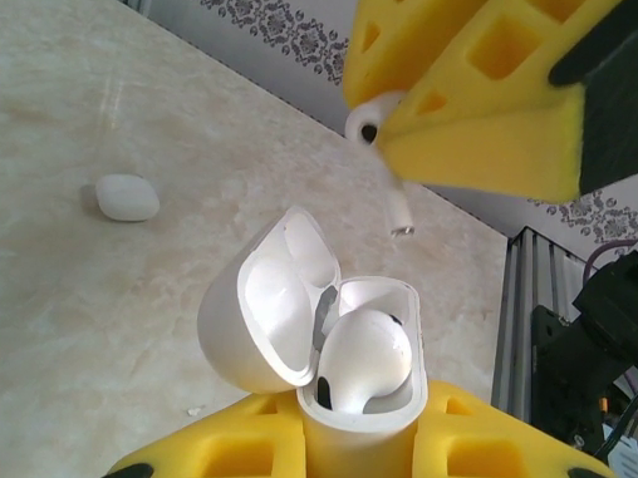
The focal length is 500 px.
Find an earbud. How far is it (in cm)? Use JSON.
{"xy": [367, 358], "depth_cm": 7.9}
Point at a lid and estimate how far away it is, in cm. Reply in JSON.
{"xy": [266, 308], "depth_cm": 8.1}
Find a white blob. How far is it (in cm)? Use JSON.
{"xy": [127, 197], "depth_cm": 38.9}
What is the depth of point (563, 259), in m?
0.732
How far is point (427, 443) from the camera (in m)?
0.068
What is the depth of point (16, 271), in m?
0.317
